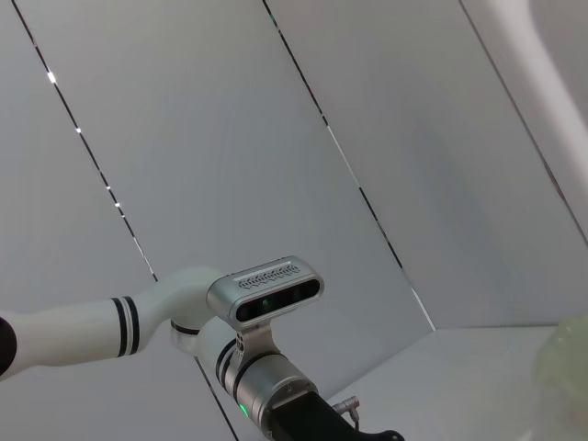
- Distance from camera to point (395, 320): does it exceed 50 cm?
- Yes
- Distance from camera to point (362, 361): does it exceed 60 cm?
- Yes
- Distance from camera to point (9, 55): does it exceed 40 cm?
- Yes
